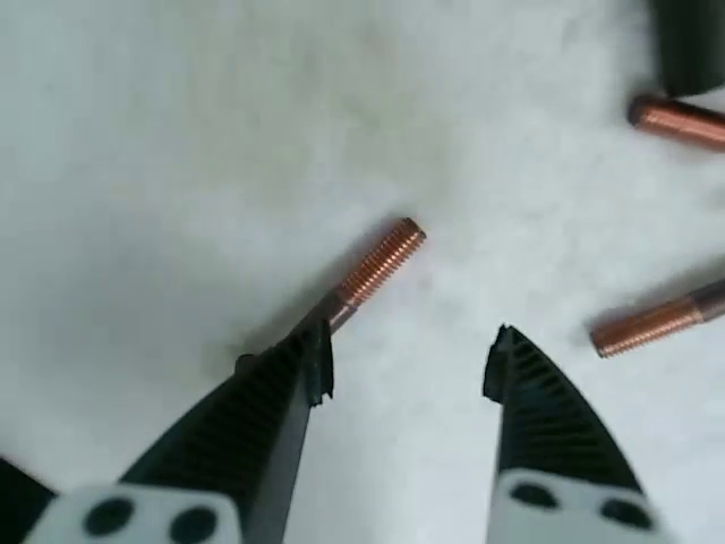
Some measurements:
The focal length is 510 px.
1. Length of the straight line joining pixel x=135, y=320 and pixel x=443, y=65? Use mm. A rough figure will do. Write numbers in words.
one hundred twenty-three millimetres
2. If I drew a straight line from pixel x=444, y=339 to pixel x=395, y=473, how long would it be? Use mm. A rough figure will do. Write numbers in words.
fifty-two millimetres
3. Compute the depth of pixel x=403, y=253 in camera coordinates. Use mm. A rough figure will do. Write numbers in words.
one hundred fifty millimetres
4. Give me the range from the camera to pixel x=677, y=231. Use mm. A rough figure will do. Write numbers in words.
one hundred fifty-two millimetres
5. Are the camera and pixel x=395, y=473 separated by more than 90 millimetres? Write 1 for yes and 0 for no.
1
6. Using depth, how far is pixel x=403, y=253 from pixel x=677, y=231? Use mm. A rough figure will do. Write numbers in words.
eighty-two millimetres
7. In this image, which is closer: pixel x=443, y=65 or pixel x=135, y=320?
pixel x=443, y=65
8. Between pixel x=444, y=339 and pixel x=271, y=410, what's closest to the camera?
pixel x=271, y=410
